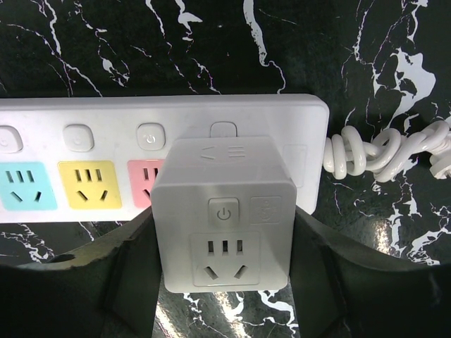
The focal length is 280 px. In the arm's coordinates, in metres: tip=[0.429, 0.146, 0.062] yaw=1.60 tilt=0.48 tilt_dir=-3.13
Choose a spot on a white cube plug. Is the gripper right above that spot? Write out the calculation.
White cube plug: at (224, 211)
Where the gripper would land: (225, 207)
Gap right in the picture ≈ -0.001 m
Gap up in the picture ≈ 0.017 m
Picture right, in the arm's axes = (cos(yaw), sin(yaw)) = (cos(1.60), sin(1.60)) = (-0.029, 1.000)
Picture up, in the arm's axes = (-sin(yaw), cos(yaw)) = (-1.000, -0.029)
Move = gap right × picture right + gap up × picture up = -0.001 × (-0.029, 1.000) + 0.017 × (-1.000, -0.029) = (-0.017, -0.001) m
Goal = tip + move = (0.429, 0.146) + (-0.017, -0.001) = (0.412, 0.145) m
Distance to move = √((-0.017)² + (-0.001)²) = 0.017 m
Lined up (within 0.02 m)? 0.017 < 0.02, so yes
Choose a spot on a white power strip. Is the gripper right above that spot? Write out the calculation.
White power strip: at (84, 119)
Where the gripper would land: (225, 207)
Gap right in the picture ≈ -0.079 m
Gap up in the picture ≈ 0.044 m
Picture right, in the arm's axes = (cos(yaw), sin(yaw)) = (cos(1.60), sin(1.60)) = (-0.029, 1.000)
Picture up, in the arm's axes = (-sin(yaw), cos(yaw)) = (-1.000, -0.029)
Move = gap right × picture right + gap up × picture up = -0.079 × (-0.029, 1.000) + 0.044 × (-1.000, -0.029) = (-0.042, -0.080) m
Goal = tip + move = (0.429, 0.146) + (-0.042, -0.080) = (0.387, 0.066) m
Distance to move = √((-0.042)² + (-0.080)²) = 0.090 m
Lined up (within 0.02 m)? 0.090 ≥ 0.02, so no
